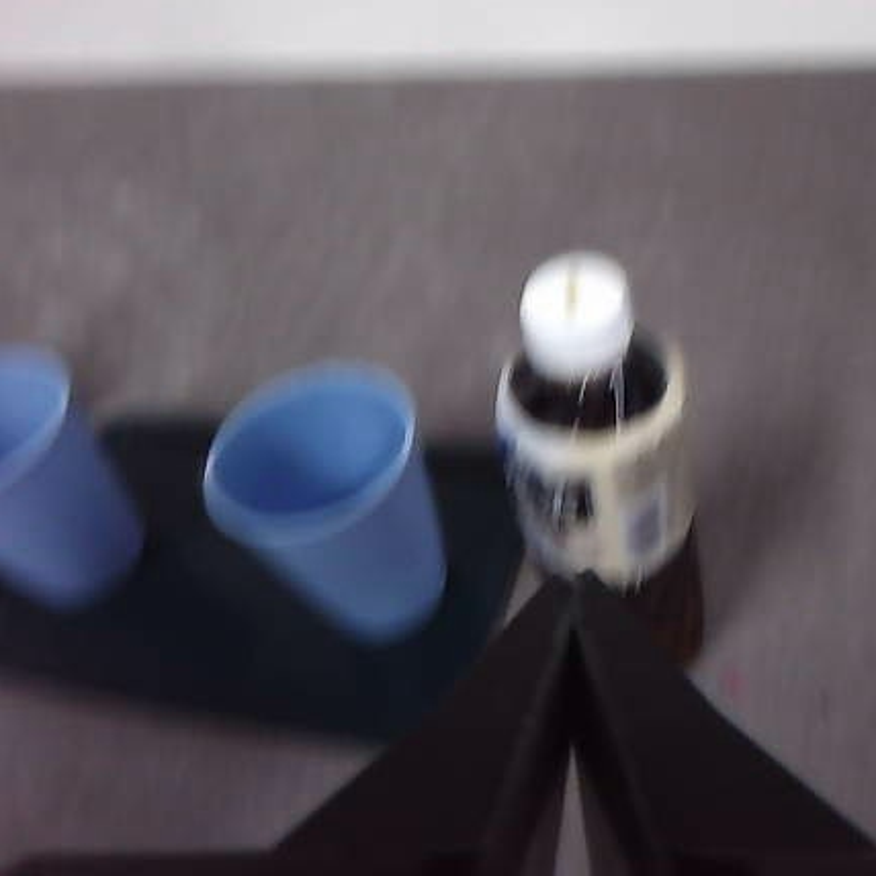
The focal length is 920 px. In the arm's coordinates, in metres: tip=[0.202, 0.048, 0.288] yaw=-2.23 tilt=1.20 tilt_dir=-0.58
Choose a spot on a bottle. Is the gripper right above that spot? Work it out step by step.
Bottle: pixel (590, 393)
Going straight down, the gripper lands: below the image
Error right in the image ≈ -0.011 m
Error up in the image ≈ 0.136 m
Image right, in the arm's axes = (cos(yaw), sin(yaw)) = (cos(-2.23), sin(-2.23)) = (-0.612, -0.790)
Image up, in the arm's axes = (-sin(yaw), cos(yaw)) = (0.790, -0.612)
Move = error right * image right + error up * image up = -0.011 * (-0.612, -0.790) + 0.136 * (0.790, -0.612) = (0.114, -0.075) m
Goal = tip + move = (0.202, 0.048) + (0.114, -0.075) = (0.316, -0.027) m
Distance to move = sqrt(0.114^2 + (-0.075)^2) = 0.136 m
Lined up (within 0.02 m)? 0.136 >= 0.02, so no
